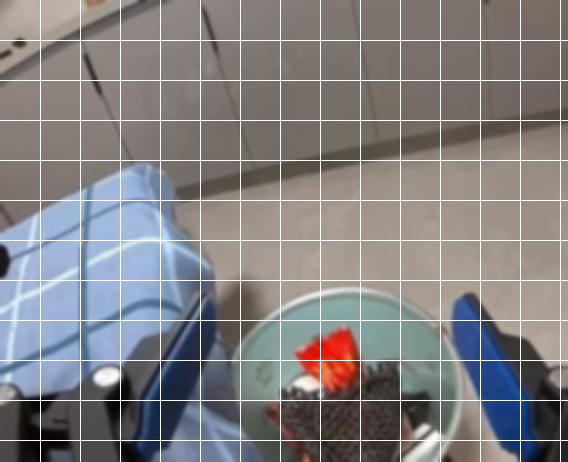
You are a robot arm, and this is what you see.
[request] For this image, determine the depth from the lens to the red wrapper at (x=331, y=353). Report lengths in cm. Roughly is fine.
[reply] 36
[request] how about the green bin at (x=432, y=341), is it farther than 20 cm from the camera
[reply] Yes
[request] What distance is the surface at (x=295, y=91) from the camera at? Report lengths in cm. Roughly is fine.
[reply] 116
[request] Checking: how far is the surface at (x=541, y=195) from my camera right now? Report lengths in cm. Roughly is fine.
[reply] 95
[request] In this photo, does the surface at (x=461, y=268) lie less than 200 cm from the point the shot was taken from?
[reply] Yes
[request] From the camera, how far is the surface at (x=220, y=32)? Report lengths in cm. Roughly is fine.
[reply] 105
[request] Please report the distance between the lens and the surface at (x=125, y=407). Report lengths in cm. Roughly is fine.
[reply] 8
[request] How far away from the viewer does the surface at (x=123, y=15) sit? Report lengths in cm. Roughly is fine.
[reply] 101
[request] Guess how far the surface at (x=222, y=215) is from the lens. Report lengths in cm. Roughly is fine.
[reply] 133
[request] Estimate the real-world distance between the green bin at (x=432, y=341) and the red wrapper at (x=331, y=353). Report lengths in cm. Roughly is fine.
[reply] 10
